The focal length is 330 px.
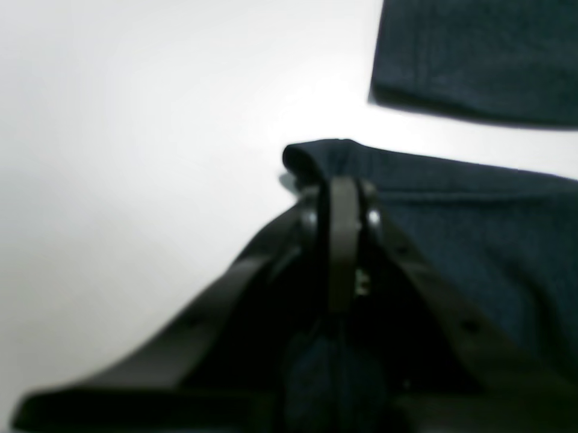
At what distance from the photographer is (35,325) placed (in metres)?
0.117

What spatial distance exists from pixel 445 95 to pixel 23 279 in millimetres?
172

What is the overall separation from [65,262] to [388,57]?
5.71 inches

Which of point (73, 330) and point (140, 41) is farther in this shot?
point (140, 41)

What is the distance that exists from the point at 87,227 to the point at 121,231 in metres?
0.012

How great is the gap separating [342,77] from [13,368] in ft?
0.503

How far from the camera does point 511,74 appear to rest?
135mm

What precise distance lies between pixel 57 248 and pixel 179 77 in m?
0.076

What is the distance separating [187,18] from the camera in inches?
5.57

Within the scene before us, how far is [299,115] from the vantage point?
0.423ft

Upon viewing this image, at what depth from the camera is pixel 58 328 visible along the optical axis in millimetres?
117

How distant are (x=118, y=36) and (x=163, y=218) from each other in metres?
0.079

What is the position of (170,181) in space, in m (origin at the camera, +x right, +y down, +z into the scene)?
(-0.042, -0.013, 0.126)

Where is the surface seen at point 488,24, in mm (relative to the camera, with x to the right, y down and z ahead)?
(93, -89, 141)

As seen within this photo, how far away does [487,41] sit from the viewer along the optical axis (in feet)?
0.459

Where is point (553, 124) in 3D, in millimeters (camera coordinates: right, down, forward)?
(115, -40, 129)

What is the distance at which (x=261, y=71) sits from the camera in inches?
5.27

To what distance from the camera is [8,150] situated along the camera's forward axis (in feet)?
0.436

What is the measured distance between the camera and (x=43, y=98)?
0.137 meters
